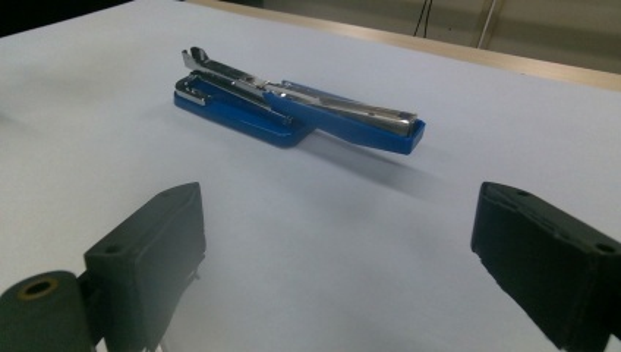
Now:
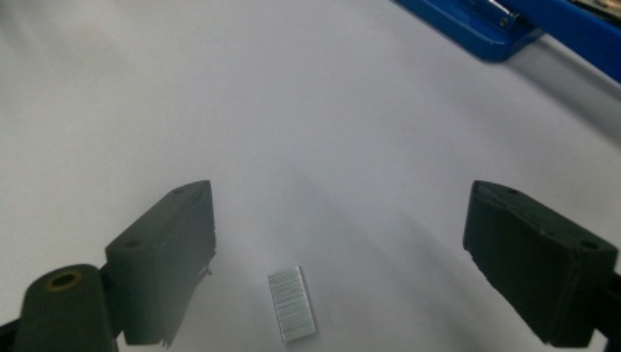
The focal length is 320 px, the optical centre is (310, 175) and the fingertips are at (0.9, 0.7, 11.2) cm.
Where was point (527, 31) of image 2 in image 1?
[301, 126]
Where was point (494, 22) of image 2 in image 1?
[280, 124]
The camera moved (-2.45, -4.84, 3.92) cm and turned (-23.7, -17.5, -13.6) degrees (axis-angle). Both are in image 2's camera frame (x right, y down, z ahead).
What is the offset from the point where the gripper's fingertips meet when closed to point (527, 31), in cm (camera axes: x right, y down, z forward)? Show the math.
Same point in image 1: (301, 126)
Lens distortion: small
With the camera's turn undone = (301, 126) rotated by (23.7, 17.5, 13.6) degrees = (442, -22)
Disparity in x = 442 − 527 = -85 px
Pixels from centre = 442 − 310 = 132 px
Depth = (focal length × move right − pixels from centre × move ahead) / disparity = (320 × (-2.45) − 132 × 3.92) / (-85) = (-784 − 517.44) / (-85) = -1301.44 / (-85) = 15.3 cm
Right of the camera ≈ 10.6 cm
Down from the camera ≈ -7.0 cm
From the fingertips = (right, down, depth) − fingertips = (10.6, -7.0, 15.3) − (0.9, 0.7, 11.2) = (9.7, -7.7, 4.1) cm
Is that point where the fingertips would close? no
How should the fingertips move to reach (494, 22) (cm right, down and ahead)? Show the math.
Same point in image 1: (280, 124)
Lens distortion: small
With the camera's turn undone = (280, 124) rotated by (23.7, 17.5, 13.6) degrees = (417, -28)
Disparity in x = 417 − 494 = -77 px
Pixels from centre = 417 − 310 = 107 px
Depth = (focal length × move right − pixels from centre × move ahead) / disparity = (320 × (-2.45) − 107 × 3.92) / (-77) = (-784 − 419.44) / (-77) = -1203.44 / (-77) = 15.6 cm
Right of the camera = (x − centre x) × depth / focal length = (494 − 310) × 15.6 / 320 = 9.0 cm
Down from the camera = (y − centre y) × depth / focal length = (22 − 175) × 15.6 / 320 = -7.5 cm
From the fingertips = (right, down, depth) − fingertips = (9.0, -7.5, 15.6) − (0.9, 0.7, 11.2) = (8.1, -8.2, 4.4) cm
Is that point where the fingertips would close? no
